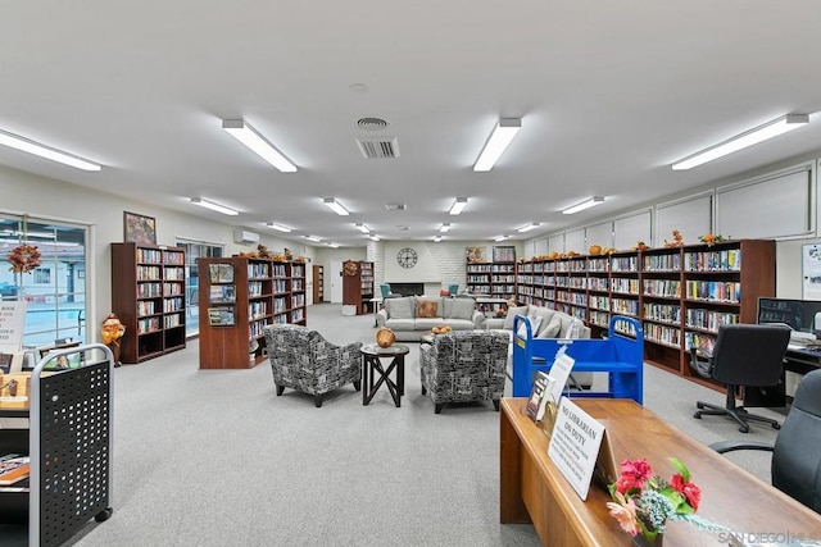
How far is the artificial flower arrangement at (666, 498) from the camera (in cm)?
89.3
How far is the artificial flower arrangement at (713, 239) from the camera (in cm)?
471.3
